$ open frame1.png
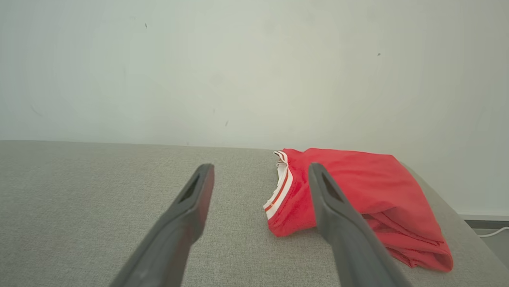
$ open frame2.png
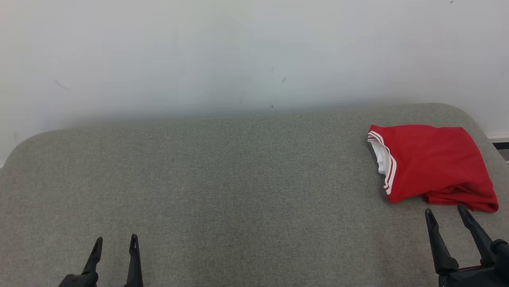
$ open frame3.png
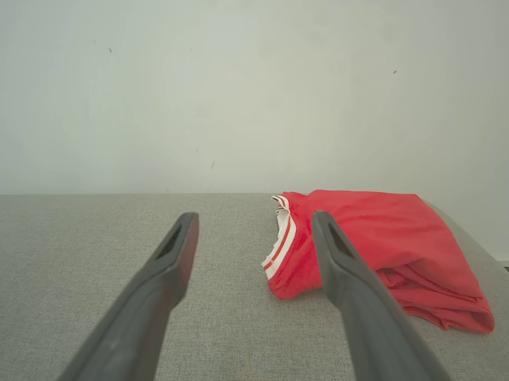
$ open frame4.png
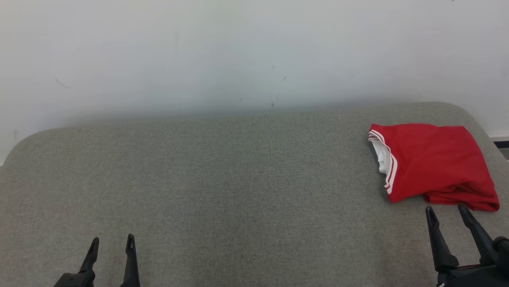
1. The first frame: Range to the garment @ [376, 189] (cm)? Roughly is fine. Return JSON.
{"value_cm": 29}
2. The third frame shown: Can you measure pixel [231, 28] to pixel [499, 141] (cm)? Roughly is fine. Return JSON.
{"value_cm": 62}
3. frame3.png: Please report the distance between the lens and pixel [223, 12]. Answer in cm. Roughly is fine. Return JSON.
{"value_cm": 52}
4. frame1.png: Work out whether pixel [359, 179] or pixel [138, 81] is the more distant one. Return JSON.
{"value": "pixel [138, 81]"}
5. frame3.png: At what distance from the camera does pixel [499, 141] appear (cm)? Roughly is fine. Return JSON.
{"value_cm": 61}
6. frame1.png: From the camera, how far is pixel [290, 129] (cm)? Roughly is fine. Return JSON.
{"value_cm": 65}
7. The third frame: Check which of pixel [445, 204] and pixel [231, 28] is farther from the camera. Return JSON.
{"value": "pixel [445, 204]"}
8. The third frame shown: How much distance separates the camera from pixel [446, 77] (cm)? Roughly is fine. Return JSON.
{"value_cm": 55}
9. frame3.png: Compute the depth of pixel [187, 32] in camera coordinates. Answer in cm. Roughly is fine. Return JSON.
{"value_cm": 53}
